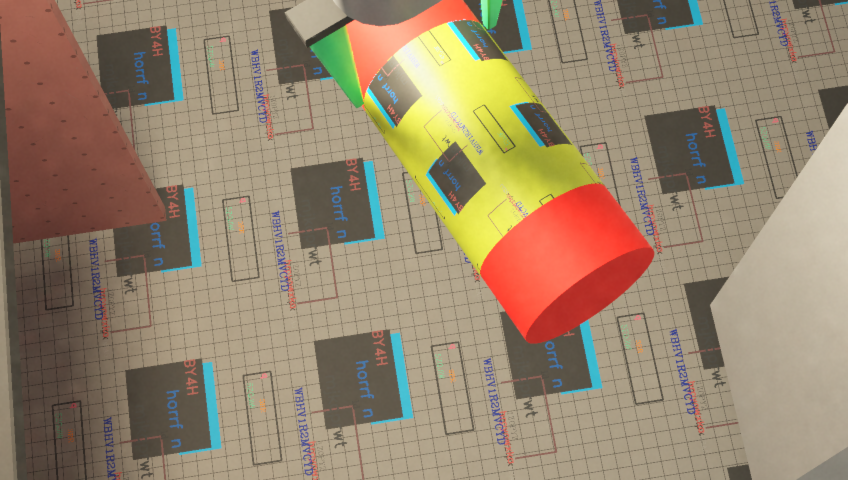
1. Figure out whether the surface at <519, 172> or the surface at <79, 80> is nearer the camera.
surface at <519, 172>
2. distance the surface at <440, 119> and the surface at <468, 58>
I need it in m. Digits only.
0.04
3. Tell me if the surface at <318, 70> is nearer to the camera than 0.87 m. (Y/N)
N.
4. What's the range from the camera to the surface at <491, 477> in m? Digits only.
1.70
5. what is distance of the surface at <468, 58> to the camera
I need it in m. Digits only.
0.66
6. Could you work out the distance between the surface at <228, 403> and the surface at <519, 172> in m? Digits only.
1.16
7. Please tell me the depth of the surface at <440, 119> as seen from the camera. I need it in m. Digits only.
0.65
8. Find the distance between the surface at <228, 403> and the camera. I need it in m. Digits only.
1.73
